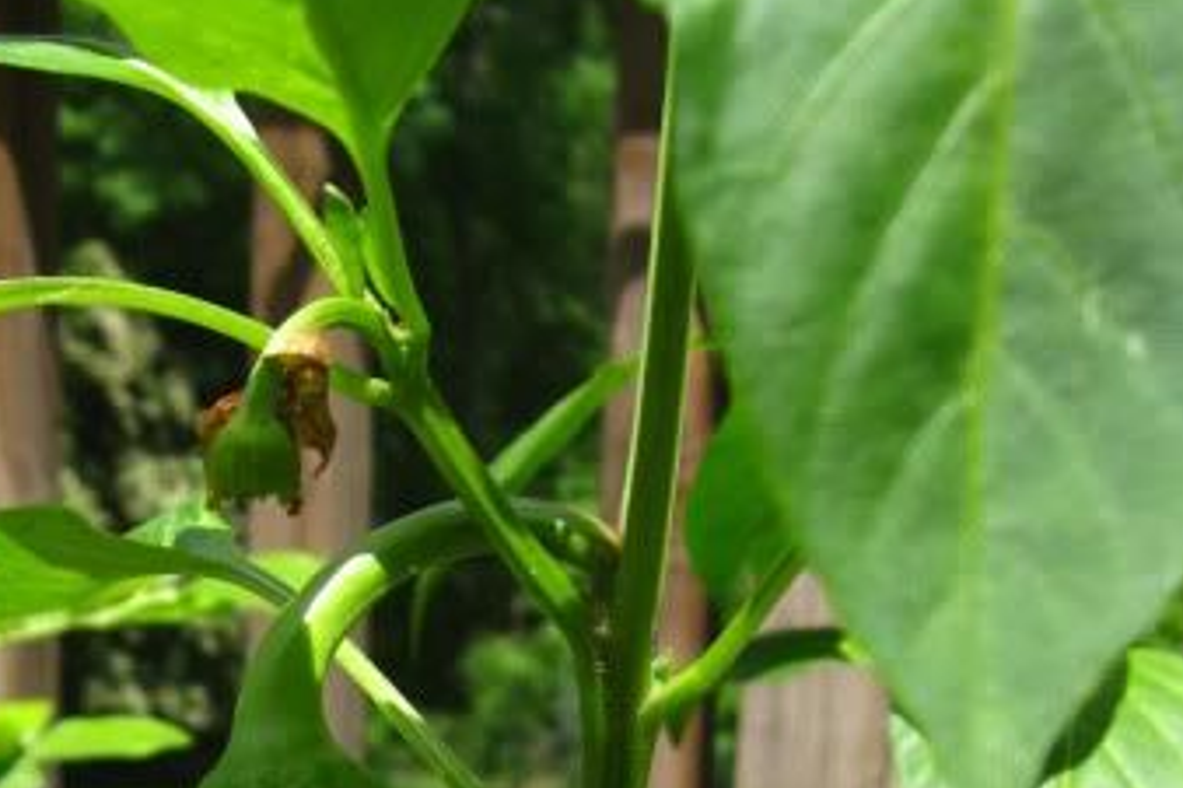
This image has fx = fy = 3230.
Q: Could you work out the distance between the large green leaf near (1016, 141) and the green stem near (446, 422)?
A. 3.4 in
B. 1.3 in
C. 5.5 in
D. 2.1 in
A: A
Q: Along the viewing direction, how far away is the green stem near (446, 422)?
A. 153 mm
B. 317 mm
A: B
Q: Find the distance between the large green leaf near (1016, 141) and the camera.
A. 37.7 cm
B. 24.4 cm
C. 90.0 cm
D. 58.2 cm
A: B
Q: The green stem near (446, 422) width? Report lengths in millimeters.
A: 4 mm
